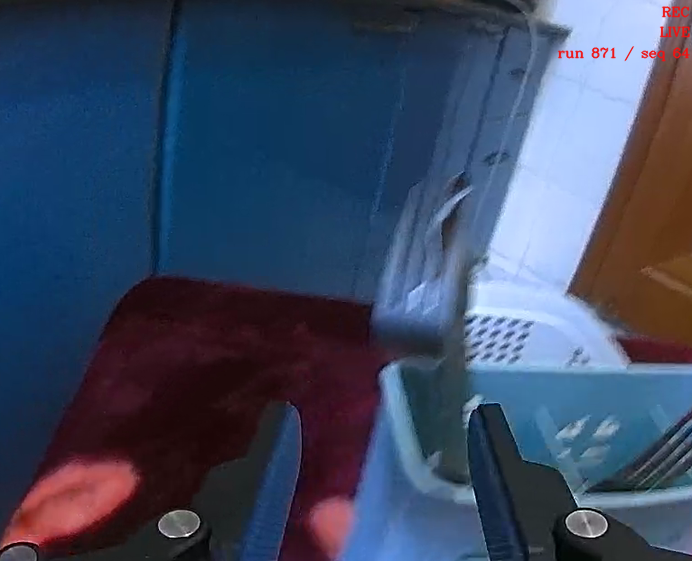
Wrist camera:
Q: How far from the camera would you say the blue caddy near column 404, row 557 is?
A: ~157 millimetres
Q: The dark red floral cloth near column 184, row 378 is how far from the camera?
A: ~349 millimetres
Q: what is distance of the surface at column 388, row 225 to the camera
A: ~1077 millimetres
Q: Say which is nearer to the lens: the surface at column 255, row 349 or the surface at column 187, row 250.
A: the surface at column 255, row 349
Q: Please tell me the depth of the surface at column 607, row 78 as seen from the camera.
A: ~1346 millimetres
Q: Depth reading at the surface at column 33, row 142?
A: ~430 millimetres
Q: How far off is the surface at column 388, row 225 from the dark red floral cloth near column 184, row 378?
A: ~771 millimetres
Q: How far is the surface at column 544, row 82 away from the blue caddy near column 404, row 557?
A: ~1555 millimetres
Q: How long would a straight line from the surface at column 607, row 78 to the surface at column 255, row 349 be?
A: ~1376 millimetres
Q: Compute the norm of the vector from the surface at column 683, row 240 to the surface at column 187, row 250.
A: ~1341 millimetres
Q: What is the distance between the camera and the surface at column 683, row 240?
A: ~1363 millimetres
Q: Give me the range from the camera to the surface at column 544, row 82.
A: ~1457 millimetres
